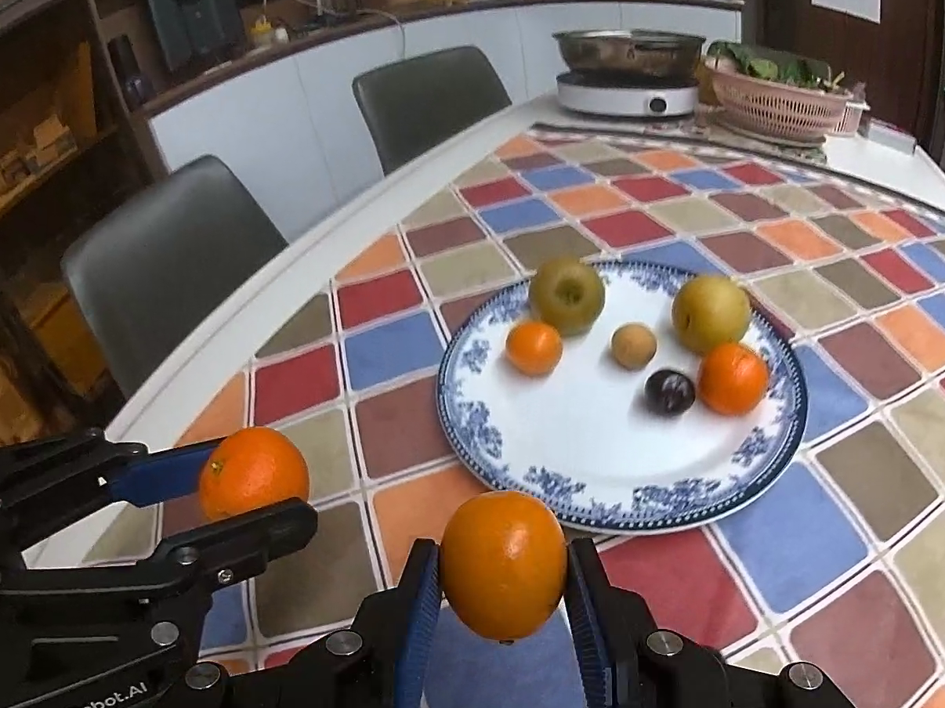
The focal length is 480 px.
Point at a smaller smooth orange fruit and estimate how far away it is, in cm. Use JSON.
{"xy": [532, 344], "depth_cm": 27.6}
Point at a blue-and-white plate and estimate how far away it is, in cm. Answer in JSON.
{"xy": [575, 439], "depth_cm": 25.6}
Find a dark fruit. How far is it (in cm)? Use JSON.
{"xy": [667, 390], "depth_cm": 24.5}
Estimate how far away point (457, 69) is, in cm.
81.8
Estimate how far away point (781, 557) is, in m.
0.196
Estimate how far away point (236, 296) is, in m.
0.431
